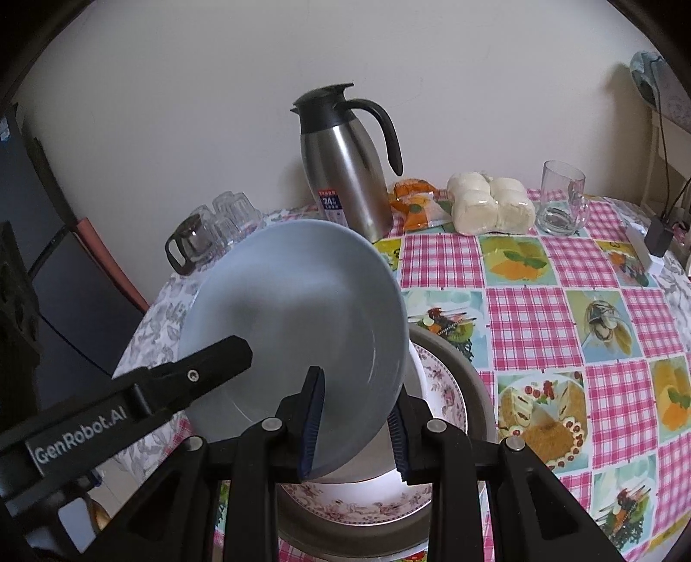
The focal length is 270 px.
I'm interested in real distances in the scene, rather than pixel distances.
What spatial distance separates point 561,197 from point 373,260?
1.357 ft

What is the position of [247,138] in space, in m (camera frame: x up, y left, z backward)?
(0.407, 0.252, -0.524)

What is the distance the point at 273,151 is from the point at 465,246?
48.8cm

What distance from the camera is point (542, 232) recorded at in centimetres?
36.7

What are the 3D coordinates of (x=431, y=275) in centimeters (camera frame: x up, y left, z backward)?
(4.3, -11.7, -36.9)

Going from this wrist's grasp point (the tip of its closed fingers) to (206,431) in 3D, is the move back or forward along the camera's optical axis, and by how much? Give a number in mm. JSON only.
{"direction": "back", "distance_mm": 29}

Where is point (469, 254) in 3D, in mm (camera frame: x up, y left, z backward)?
(76, -182, -372)

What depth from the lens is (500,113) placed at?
0.370 metres

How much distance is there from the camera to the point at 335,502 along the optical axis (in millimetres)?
180

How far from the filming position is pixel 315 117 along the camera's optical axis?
314 millimetres

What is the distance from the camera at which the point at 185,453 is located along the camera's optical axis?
6.0cm

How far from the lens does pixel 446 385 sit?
219mm

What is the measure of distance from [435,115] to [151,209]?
96.3 cm

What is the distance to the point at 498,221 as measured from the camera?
0.364 metres

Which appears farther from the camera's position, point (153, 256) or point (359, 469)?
point (153, 256)

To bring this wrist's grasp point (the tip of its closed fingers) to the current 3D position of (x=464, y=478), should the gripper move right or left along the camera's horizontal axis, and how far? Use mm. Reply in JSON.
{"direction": "right", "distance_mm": 28}

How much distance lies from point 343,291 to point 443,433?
0.087 meters

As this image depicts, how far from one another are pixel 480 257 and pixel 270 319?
0.332m

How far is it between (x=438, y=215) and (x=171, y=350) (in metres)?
0.551

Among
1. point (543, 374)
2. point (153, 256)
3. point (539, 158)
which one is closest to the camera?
point (543, 374)

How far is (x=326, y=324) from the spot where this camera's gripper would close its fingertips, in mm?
33

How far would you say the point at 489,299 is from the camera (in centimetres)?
31.6

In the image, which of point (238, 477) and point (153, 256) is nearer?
point (238, 477)

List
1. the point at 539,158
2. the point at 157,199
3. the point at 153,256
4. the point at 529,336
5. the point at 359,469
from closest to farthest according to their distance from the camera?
the point at 359,469
the point at 529,336
the point at 539,158
the point at 157,199
the point at 153,256

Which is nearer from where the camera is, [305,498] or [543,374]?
[305,498]

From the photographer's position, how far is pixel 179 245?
0.536 metres

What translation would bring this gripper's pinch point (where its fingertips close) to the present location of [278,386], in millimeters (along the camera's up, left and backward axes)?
(-9, 41, -9)
